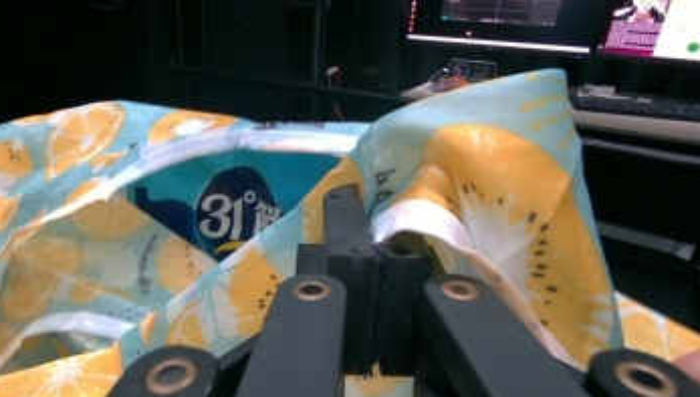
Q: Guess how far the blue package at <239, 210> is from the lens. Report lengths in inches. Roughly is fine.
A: From where the picture was taken, the blue package at <239, 210> is about 9 inches away.
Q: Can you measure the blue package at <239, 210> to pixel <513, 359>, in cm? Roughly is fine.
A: As the crow flies, the blue package at <239, 210> to pixel <513, 359> is 19 centimetres.
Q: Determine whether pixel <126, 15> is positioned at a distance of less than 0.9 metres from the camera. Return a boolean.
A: false
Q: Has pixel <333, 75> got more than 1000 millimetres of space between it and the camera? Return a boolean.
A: true
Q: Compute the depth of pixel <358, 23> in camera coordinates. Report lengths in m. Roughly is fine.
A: From where the picture was taken, pixel <358, 23> is about 2.02 metres away.
